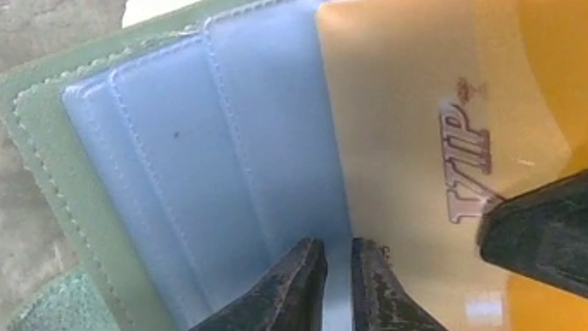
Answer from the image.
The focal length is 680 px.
Which vertical rule-of-thirds line is the card holder located at <199, 161> farther from: right or left? Answer: right
Is the card holder located at <199, 161> closer to the image's left edge than to its right edge? Answer: yes
